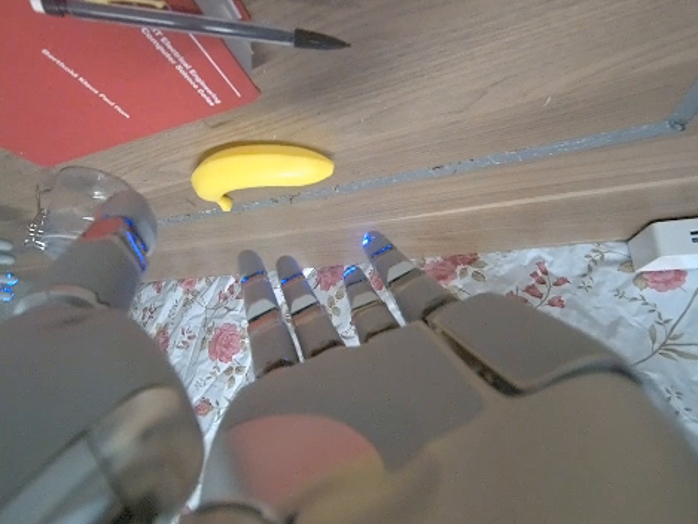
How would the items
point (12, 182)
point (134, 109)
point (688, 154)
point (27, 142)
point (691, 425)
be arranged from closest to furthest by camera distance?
1. point (134, 109)
2. point (27, 142)
3. point (688, 154)
4. point (12, 182)
5. point (691, 425)

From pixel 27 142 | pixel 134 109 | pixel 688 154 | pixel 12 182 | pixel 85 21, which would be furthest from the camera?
pixel 12 182

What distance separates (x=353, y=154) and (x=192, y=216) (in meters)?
0.26

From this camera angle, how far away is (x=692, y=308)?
0.47 m

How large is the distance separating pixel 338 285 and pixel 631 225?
425 mm

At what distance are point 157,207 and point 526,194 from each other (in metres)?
0.46

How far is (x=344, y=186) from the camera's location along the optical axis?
1.247ft

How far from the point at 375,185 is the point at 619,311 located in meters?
0.38

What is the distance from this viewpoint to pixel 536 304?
50.8cm

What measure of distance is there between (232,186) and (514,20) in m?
0.25

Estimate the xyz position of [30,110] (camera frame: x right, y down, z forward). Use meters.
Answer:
(-0.226, -0.098, 0.218)

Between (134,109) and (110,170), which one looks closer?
(134,109)

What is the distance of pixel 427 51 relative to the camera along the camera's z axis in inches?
8.88

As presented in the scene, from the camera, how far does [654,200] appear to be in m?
0.41

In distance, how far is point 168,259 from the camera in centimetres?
63.7

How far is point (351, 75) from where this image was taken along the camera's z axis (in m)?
0.24

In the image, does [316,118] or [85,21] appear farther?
[316,118]

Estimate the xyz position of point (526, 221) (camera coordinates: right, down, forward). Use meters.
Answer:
(0.228, -0.048, 0.457)

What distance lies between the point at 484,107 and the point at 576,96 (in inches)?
2.45

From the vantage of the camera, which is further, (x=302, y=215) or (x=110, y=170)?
(x=302, y=215)

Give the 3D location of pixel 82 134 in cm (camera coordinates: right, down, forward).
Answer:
(-20.5, -9.0, 24.0)

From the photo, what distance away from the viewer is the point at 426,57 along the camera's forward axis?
230 millimetres

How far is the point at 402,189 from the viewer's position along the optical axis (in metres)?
0.39
